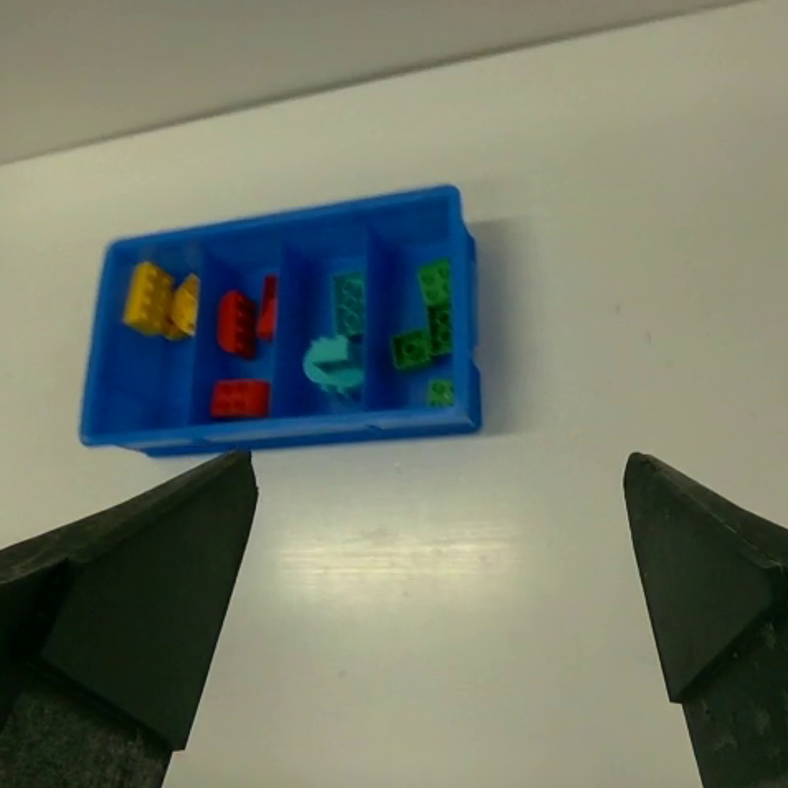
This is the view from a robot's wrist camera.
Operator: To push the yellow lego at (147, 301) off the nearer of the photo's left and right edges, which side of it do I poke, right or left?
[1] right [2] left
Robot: 1
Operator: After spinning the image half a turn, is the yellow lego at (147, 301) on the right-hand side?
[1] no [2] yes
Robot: 2
